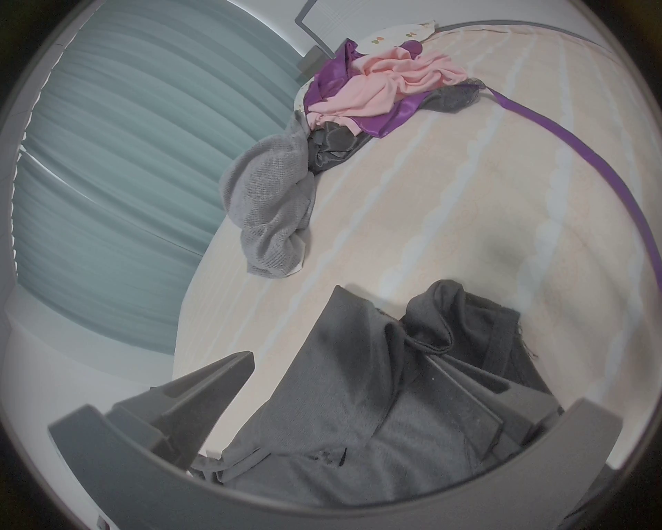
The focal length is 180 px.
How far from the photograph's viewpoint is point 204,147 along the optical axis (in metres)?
0.916

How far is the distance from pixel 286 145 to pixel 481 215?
27.0 cm

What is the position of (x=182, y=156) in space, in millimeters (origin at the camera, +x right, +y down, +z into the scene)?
(-1009, -740, 871)

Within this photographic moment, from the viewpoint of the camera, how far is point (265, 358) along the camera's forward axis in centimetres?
18.9

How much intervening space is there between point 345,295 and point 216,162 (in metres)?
1.408

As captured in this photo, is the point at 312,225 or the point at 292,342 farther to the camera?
the point at 312,225

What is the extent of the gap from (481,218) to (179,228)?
1.654 metres

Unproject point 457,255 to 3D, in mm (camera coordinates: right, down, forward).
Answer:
(85, -7, 104)

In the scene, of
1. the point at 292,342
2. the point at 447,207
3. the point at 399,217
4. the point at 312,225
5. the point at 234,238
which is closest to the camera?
the point at 447,207

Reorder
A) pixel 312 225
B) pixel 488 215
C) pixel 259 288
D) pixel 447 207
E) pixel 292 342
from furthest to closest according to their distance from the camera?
pixel 259 288 → pixel 312 225 → pixel 292 342 → pixel 447 207 → pixel 488 215

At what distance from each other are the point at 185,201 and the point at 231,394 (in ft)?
4.959

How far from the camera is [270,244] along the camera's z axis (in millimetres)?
191

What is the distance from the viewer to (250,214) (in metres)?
0.200

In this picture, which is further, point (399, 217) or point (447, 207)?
point (399, 217)

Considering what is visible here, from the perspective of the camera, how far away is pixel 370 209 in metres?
0.175

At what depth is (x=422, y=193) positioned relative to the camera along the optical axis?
14.0 centimetres

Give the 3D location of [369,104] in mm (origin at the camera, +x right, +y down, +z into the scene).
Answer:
(56, -230, 199)

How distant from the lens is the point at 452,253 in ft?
0.349

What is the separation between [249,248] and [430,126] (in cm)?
26.3

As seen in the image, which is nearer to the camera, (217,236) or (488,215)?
(488,215)

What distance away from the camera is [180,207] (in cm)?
104.5

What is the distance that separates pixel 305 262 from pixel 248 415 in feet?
0.686

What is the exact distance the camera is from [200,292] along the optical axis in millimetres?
640
